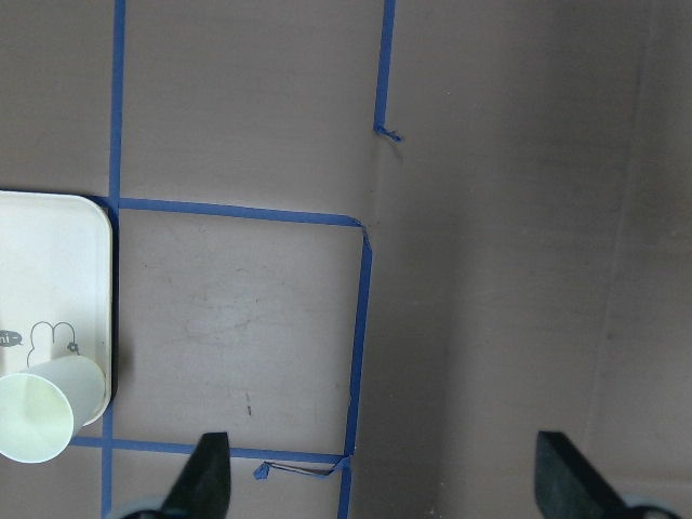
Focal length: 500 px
Prompt: Would packing the white cup away shrink the tally of items left of the gripper in the camera's view?
(A) no
(B) yes
Response: B

Prompt: If you stood in front of the camera facing into its lens, which hand would be on the side of the white cup: left or right?
(A) left
(B) right
Response: B

